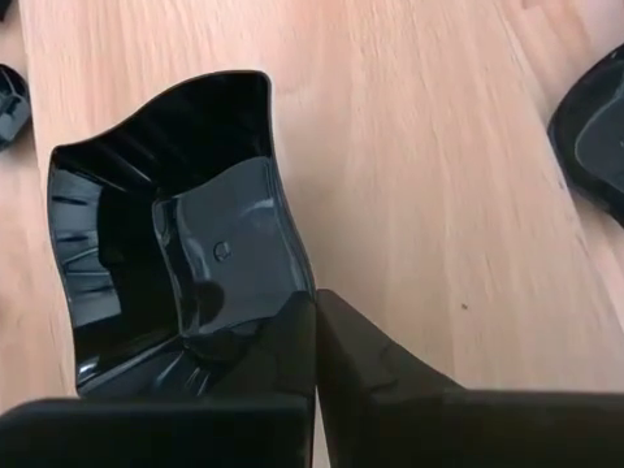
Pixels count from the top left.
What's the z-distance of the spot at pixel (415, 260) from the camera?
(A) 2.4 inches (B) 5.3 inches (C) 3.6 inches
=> (B)
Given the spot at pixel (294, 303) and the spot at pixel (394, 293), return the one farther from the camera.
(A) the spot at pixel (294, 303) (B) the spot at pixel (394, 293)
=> (B)
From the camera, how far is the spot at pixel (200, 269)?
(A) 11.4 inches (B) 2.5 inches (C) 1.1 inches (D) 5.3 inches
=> (D)
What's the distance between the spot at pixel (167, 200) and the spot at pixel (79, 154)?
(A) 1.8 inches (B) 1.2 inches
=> (B)
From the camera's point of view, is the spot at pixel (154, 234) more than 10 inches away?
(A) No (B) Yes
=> (A)
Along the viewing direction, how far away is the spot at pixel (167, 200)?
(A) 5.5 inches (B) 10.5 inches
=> (A)
